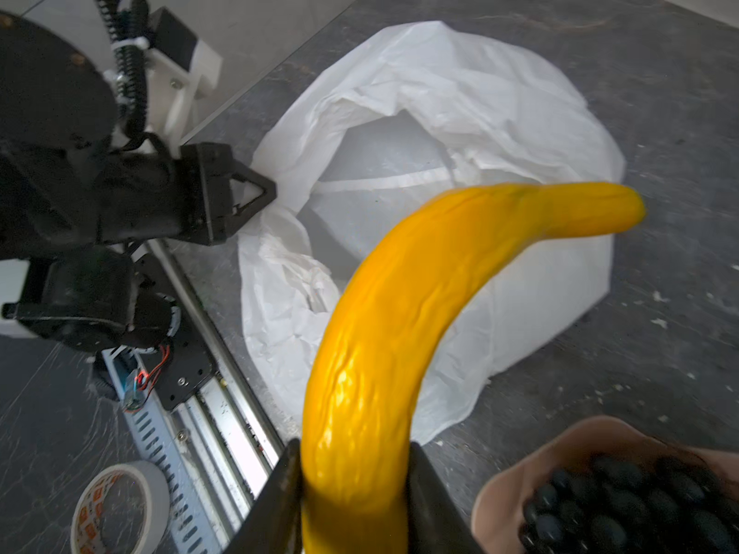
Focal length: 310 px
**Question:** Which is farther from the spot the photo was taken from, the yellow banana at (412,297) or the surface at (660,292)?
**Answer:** the surface at (660,292)

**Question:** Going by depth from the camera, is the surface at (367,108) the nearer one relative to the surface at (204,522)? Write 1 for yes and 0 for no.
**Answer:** 1

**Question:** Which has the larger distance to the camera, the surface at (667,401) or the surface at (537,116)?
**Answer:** the surface at (667,401)

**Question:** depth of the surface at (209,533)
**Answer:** 11.9 inches

